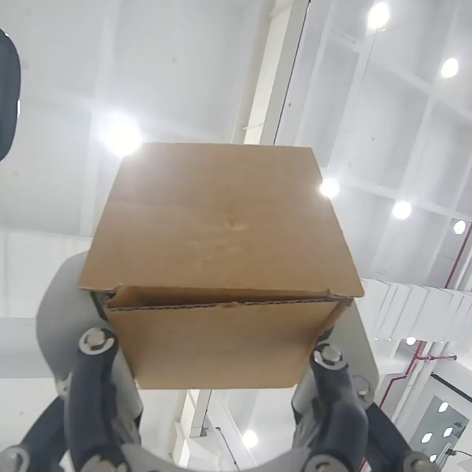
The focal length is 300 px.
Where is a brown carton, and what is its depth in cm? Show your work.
Location: (220, 252)
Endpoints: (85, 264), (355, 268)
Apparent span = √((355 - 85)² + (268 - 264)²) = 270 px
True span ≈ 8.3 cm
Distance = focal length · true span / apparent span = 300 · 8.3 / 270 = 9.2 cm
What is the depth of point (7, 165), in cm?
310.2
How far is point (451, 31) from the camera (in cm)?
499.8
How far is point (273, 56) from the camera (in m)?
4.384
